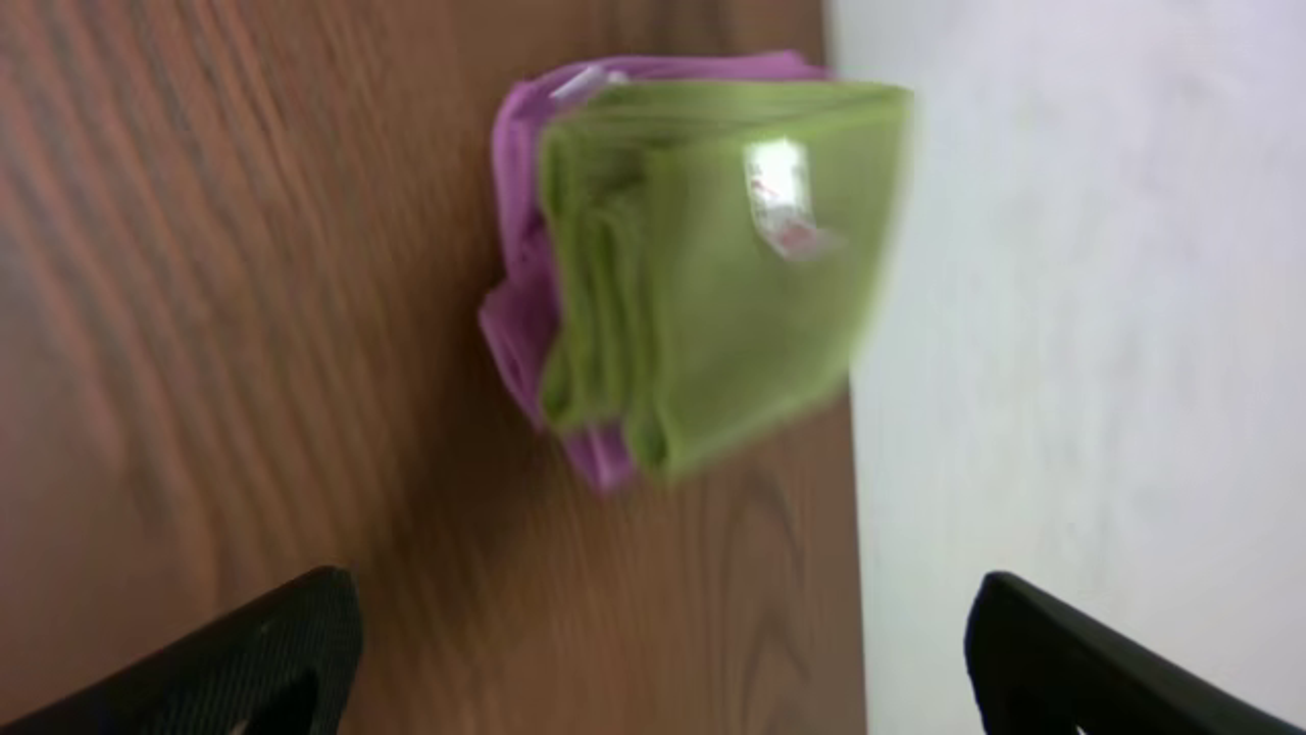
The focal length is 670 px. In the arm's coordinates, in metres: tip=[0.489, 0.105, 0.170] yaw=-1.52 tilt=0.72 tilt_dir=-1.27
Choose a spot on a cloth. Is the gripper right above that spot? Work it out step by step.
Cloth: pixel (715, 317)
Spot straight below the gripper: (314, 348)
Gap right in the picture ~ 0.099 m
Gap up in the picture ~ 0.014 m
Picture right, in the arm's axes = (cos(yaw), sin(yaw)) = (cos(-1.52), sin(-1.52)) = (0.051, -0.999)
Picture up, in the arm's axes = (-sin(yaw), cos(yaw)) = (0.999, 0.051)
Move = gap right * picture right + gap up * picture up = 0.099 * (0.051, -0.999) + 0.014 * (0.999, 0.051) = (0.019, -0.098) m
Goal = tip + move = (0.489, 0.105) + (0.019, -0.098) = (0.508, 0.007) m
Distance to move = sqrt(0.019**2 + (-0.098)**2) = 0.100 m
Lined up (within 0.02 m)? 0.100 >= 0.02, so no
